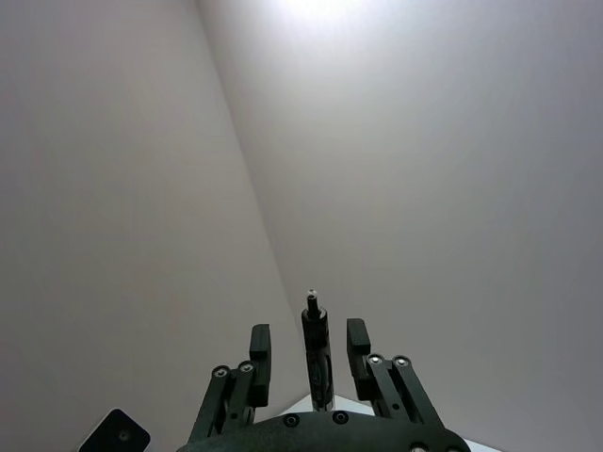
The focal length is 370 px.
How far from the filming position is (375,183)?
646 mm

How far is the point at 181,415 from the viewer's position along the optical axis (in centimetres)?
70.1

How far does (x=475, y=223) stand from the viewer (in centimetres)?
54.7

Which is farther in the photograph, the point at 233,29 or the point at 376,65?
the point at 233,29

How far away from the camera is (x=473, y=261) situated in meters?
0.567

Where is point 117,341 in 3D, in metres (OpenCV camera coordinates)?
(-0.317, 0.200, 0.635)

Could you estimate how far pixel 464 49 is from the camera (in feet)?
1.611

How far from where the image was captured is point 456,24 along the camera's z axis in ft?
1.610

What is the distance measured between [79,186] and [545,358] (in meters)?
0.769

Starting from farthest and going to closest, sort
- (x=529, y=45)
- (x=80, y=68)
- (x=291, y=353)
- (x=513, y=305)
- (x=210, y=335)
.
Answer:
1. (x=291, y=353)
2. (x=210, y=335)
3. (x=80, y=68)
4. (x=513, y=305)
5. (x=529, y=45)

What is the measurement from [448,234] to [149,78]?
0.621 m

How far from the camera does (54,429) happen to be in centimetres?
56.0

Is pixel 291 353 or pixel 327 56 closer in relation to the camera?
pixel 327 56

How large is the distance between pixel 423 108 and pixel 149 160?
0.498 metres

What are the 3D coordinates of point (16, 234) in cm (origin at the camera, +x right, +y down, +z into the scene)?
(-42.9, 1.4, 55.3)

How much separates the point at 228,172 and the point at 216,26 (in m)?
0.326

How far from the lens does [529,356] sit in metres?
0.543
